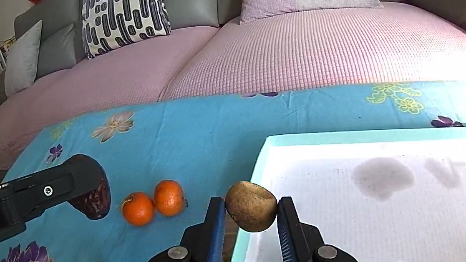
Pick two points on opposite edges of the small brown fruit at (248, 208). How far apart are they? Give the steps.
Physical size ≈ 2.2 cm
Endpoints: (237, 225), (263, 187)
Apparent size = √((263 - 237)² + (225 - 187)²) = 46 px
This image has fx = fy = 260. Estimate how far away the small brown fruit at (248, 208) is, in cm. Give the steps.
Distance from the camera = focal length × physical size / apparent size = 260 × 2.2 / 46 = 12.4 cm
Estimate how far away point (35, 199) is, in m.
0.088
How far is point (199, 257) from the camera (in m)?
0.075
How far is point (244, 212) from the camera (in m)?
0.117
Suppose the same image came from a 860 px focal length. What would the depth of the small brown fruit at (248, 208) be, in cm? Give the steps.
Distance from the camera = focal length × physical size / apparent size = 860 × 2.2 / 46 = 41.1 cm
